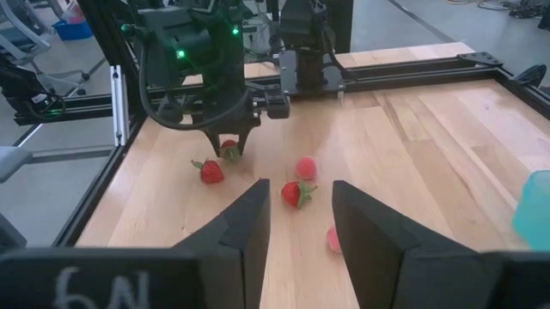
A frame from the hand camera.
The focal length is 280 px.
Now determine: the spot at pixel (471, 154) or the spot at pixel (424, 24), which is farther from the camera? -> The spot at pixel (424, 24)
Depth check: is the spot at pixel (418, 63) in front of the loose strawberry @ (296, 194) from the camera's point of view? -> No
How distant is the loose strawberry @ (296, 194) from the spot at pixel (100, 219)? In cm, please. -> 27.8 centimeters
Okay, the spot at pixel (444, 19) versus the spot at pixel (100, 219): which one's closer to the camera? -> The spot at pixel (100, 219)
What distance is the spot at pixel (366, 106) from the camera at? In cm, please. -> 53.1 centimeters
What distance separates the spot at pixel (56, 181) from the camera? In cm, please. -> 159.7 centimeters
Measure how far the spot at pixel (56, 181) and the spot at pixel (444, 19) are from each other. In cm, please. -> 410.6 centimeters
